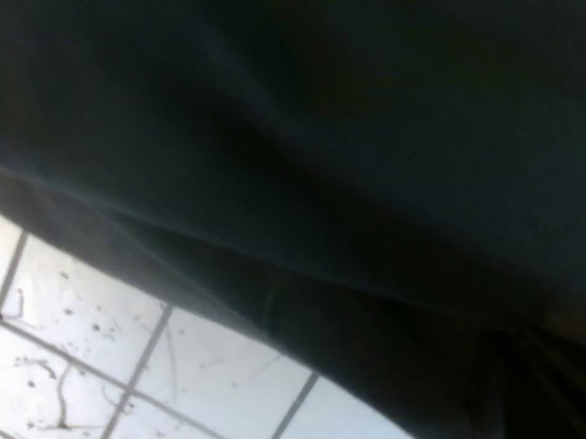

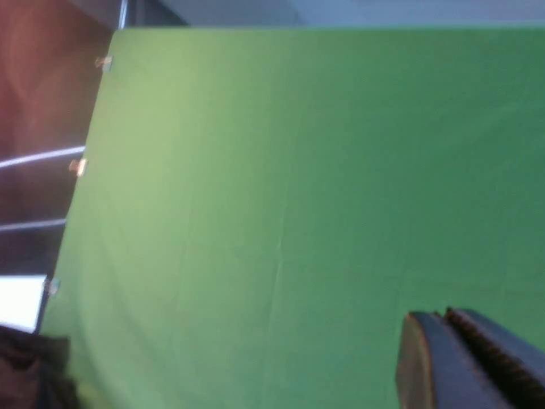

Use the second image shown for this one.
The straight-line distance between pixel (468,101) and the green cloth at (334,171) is 214 mm.
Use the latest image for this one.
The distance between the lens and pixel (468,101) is 753 mm.
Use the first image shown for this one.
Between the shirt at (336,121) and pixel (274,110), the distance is 16 mm.
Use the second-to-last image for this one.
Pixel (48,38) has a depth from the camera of 147 mm.
